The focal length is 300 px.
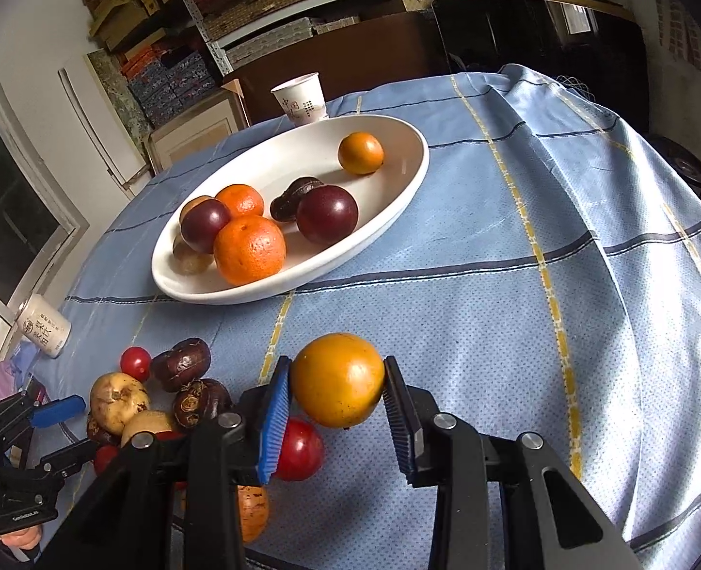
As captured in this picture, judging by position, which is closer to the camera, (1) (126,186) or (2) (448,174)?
(2) (448,174)

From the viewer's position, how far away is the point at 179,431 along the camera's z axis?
0.418 ft

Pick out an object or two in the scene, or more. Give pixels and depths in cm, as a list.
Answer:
- yellow-orange fruit (336,380): 10.2 cm
- white oval plate (288,163): 31.6 cm

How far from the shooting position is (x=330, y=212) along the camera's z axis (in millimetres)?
176

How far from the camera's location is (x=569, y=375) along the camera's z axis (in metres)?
0.10

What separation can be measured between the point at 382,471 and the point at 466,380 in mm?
55

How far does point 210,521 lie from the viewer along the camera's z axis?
4.0 cm

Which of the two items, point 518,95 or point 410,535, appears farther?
point 518,95

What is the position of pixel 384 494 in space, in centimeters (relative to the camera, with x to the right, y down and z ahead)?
(1.5, 8.6, 10.1)

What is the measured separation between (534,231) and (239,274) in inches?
7.33

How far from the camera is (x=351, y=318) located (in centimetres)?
16.7

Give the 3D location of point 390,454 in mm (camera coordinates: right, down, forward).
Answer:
(18, 73, 113)

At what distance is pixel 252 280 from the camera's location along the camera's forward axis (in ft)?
0.57

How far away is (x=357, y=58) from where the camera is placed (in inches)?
36.51

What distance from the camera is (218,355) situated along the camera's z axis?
0.18 metres

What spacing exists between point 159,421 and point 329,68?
49.78 inches

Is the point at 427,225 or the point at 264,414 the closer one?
the point at 264,414

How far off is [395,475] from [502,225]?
6.29 inches
